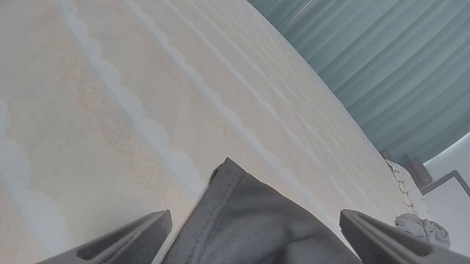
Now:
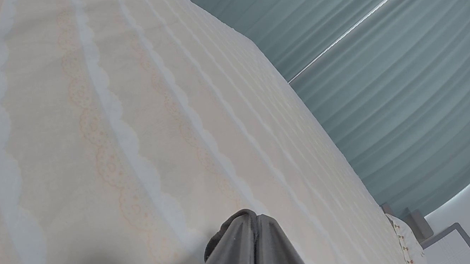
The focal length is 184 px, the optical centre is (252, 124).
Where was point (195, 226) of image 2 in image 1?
[180, 148]
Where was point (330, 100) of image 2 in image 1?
[325, 47]
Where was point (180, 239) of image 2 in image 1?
[165, 159]
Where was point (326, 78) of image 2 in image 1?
[319, 25]
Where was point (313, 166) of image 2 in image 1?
[307, 105]
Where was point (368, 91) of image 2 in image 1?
[364, 36]
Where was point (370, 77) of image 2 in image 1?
[365, 22]
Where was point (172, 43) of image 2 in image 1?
out of view
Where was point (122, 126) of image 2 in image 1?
[103, 63]
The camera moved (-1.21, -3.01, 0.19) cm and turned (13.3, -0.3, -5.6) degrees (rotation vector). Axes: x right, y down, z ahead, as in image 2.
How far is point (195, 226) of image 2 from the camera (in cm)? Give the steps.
In image 1: (180, 148)
Lens distortion: too large to triangulate
Depth ≈ 10.9 cm
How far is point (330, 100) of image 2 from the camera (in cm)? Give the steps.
In image 1: (325, 47)
Lens distortion: too large to triangulate
Depth ≈ 132.2 cm
